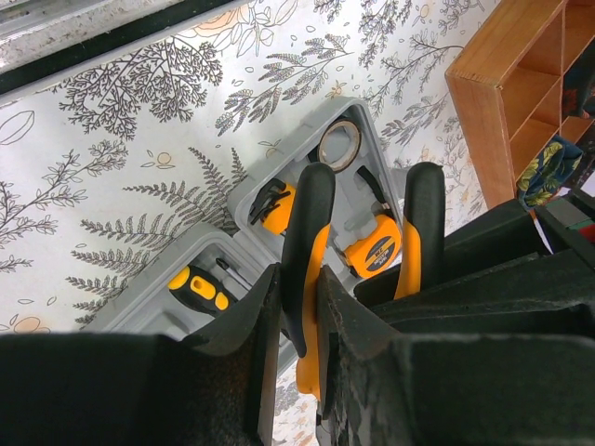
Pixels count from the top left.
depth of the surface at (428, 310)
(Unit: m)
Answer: 0.120 m
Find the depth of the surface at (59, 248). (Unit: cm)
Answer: 19.7 cm
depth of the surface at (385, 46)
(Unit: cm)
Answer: 26.4 cm
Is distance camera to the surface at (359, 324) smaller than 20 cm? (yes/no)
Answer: yes
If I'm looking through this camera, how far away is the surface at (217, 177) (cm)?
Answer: 23.4 cm
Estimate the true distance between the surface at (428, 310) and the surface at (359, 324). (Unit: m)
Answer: 0.046 m
